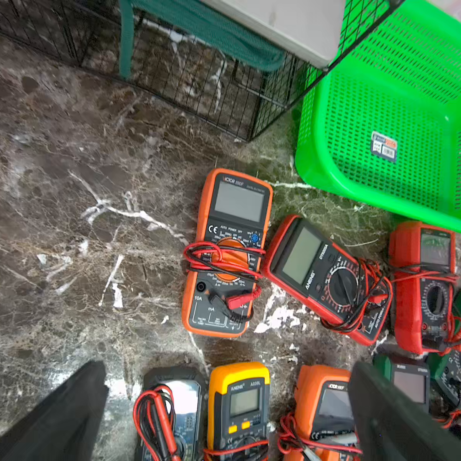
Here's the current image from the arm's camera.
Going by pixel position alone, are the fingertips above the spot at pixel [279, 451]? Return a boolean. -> True
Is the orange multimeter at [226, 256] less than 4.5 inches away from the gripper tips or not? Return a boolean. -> False
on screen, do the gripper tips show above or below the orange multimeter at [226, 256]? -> Below
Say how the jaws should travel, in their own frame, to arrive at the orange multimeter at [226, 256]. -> 0.1 inches to the left, 2.4 inches down, 6.8 inches forward
